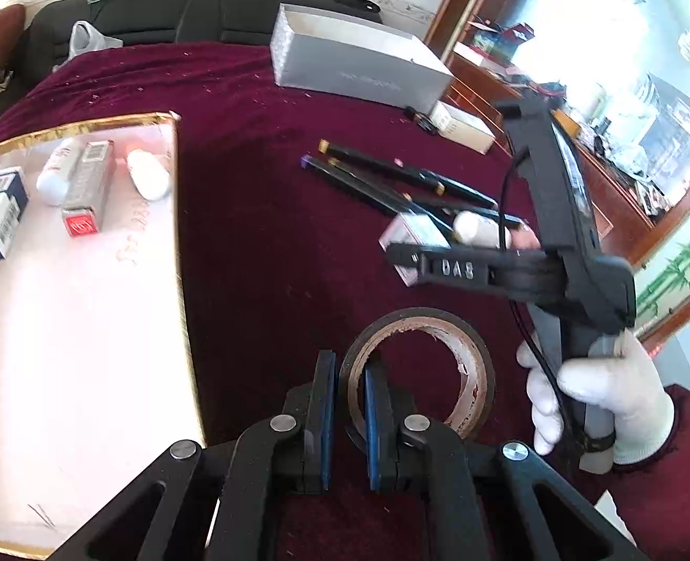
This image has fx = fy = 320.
Prompt: Distance of point (223, 122) from camera < 480 mm?
Response: Yep.

Prompt: What's the range from the camera to point (479, 58)? Tell me briefly.
Response: 1047 mm from the camera.

Prompt: what is the distance from camera to point (467, 77) minus the distance to point (452, 127)
Tell me briefly.
Response: It's 663 mm farther away.

